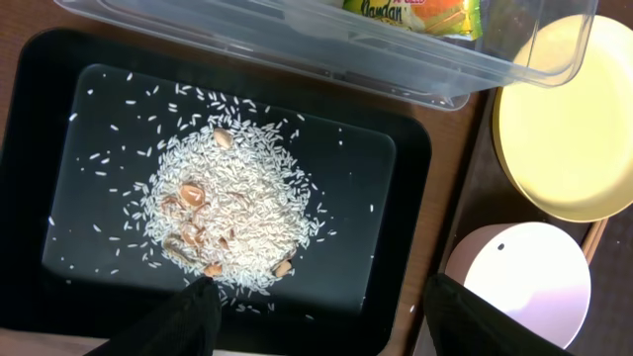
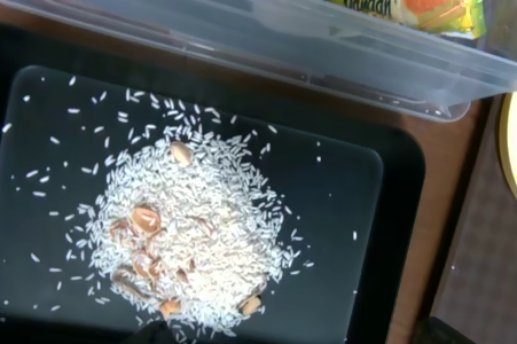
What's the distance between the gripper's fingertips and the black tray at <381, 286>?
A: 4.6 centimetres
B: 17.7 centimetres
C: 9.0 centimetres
B

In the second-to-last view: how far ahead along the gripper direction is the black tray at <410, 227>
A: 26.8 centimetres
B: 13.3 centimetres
B

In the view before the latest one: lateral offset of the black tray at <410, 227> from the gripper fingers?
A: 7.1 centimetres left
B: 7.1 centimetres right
B

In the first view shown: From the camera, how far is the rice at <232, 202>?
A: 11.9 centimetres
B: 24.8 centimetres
B

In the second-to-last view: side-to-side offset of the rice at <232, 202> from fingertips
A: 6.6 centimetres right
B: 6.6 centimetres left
B

